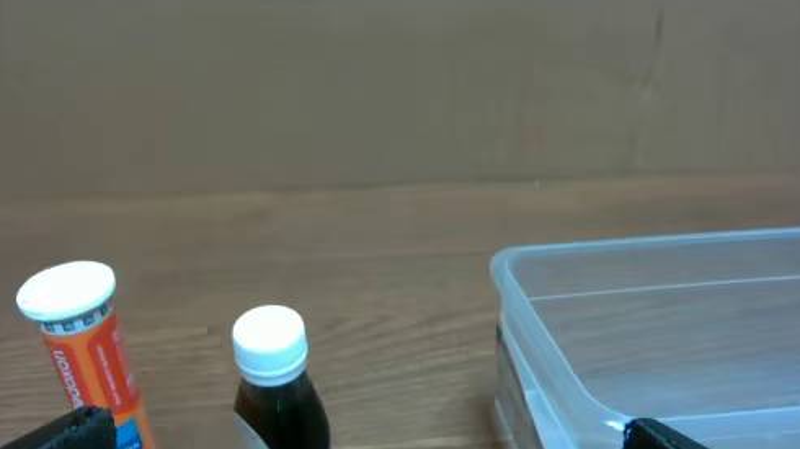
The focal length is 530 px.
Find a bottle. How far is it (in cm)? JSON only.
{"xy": [283, 420], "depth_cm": 22.0}
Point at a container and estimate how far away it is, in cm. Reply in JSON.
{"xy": [64, 297], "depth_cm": 19.5}
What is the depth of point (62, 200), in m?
0.59
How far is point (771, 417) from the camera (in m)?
0.20
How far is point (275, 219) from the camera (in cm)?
54.5
